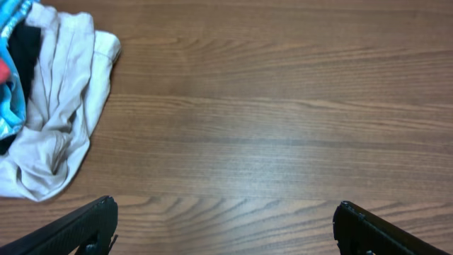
<question>Tell me how far into the scene the cloth seen at x=39, y=165 sits, measured from the camera. (in centimetres)</question>
<answer>Estimated at 27.2 cm.</answer>
<question>Is the gripper currently to the right of the cloth seen at x=39, y=165, so that it must move left?</question>
<answer>yes</answer>
